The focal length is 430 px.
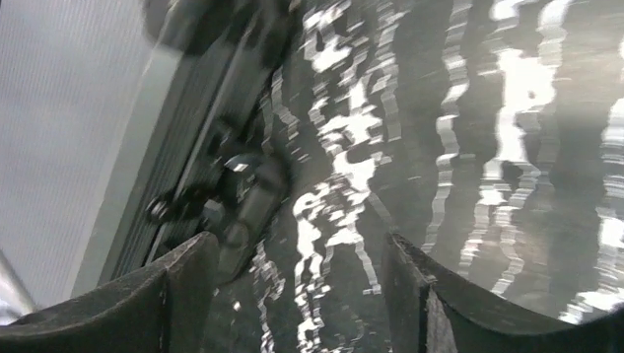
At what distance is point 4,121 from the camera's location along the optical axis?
0.354 m

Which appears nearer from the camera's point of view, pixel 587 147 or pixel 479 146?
pixel 587 147

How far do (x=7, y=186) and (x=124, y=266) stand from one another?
134mm

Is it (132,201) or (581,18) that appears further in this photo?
(132,201)

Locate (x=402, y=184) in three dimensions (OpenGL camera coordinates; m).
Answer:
(0.061, -0.006, -0.284)

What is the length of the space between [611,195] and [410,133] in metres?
0.117

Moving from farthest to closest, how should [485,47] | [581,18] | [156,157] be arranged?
[156,157], [485,47], [581,18]

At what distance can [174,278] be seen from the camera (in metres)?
0.101

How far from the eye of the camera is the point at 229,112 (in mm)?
306

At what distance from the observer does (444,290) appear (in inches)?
3.49

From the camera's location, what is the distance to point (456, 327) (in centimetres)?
6.6

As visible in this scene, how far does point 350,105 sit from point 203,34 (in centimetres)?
10.7

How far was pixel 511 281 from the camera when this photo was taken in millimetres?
256

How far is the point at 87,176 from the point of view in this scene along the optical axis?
11.97 inches

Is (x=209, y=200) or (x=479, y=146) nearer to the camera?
(x=479, y=146)

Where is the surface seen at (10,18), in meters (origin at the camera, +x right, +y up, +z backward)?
(-0.229, 0.120, -0.329)

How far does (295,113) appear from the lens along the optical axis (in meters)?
0.321

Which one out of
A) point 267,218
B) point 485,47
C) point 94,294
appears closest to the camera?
point 94,294

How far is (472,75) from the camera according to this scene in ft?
0.831

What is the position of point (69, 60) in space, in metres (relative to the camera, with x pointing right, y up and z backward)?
(-0.166, 0.079, -0.296)

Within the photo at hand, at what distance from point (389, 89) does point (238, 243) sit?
164 millimetres

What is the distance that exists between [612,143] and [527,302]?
0.102 metres

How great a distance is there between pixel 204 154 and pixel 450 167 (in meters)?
0.169
